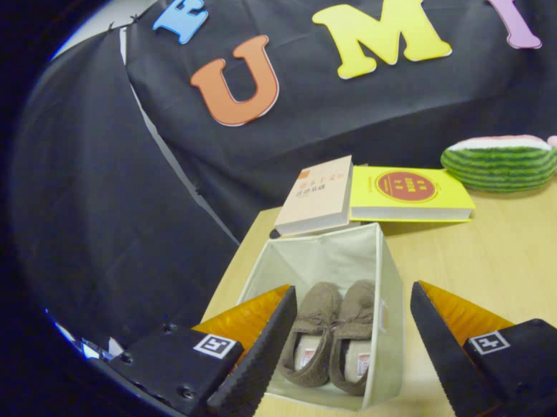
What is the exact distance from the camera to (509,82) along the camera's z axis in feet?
1.016

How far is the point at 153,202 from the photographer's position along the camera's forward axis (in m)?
0.831

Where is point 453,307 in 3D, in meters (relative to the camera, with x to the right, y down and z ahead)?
(0.086, 0.064, 0.085)

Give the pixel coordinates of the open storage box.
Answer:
[391, 307]

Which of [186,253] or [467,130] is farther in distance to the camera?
[186,253]

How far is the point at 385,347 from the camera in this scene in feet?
0.538

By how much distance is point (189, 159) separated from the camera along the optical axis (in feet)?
3.038

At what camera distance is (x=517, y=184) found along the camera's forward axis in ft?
0.924

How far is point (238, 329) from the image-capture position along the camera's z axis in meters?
0.100

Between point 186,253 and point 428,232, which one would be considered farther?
point 186,253

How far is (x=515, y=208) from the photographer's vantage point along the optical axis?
290 mm

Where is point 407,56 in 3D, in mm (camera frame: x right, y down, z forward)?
(318, -496, 434)

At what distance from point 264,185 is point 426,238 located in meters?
0.609

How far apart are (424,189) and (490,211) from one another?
16.6cm

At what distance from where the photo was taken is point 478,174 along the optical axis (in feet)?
1.145

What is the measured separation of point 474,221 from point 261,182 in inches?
27.55

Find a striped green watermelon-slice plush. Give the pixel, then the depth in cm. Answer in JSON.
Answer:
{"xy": [501, 165], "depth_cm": 29.0}

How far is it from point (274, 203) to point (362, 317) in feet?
2.156

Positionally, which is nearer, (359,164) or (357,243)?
(357,243)

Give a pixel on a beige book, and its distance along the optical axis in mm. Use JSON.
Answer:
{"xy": [316, 195], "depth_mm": 523}
